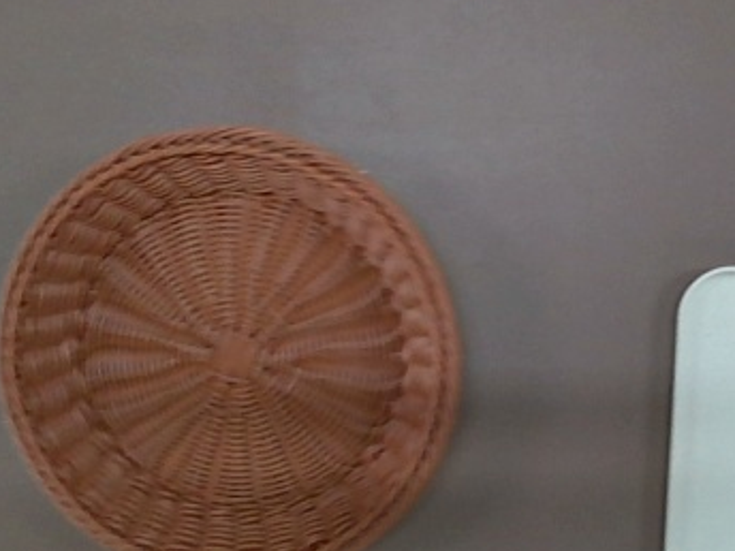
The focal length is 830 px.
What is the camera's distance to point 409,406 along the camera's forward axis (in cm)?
53.9

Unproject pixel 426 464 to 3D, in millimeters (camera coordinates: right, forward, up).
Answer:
(38, 516, -120)

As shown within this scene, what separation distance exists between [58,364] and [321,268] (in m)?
0.186

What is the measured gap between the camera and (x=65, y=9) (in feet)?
1.889

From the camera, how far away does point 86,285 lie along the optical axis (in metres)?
0.564

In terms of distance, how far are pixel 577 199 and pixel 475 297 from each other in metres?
0.095

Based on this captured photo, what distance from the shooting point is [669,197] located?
55.2 centimetres

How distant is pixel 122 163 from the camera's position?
522 mm

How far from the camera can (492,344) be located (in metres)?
0.565

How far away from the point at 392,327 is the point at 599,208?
0.529 feet

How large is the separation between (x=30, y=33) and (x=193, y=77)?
0.111 m

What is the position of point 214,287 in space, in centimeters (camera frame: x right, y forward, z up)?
(-10.1, 56.4, -0.9)

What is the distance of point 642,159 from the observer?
552 millimetres

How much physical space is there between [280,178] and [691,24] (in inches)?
11.27

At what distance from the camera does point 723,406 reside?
0.554 m

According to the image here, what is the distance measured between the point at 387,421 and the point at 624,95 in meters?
0.269

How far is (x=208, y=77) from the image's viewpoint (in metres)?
0.571

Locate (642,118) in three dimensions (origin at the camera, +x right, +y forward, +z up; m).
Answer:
(0.183, 0.551, 0.104)
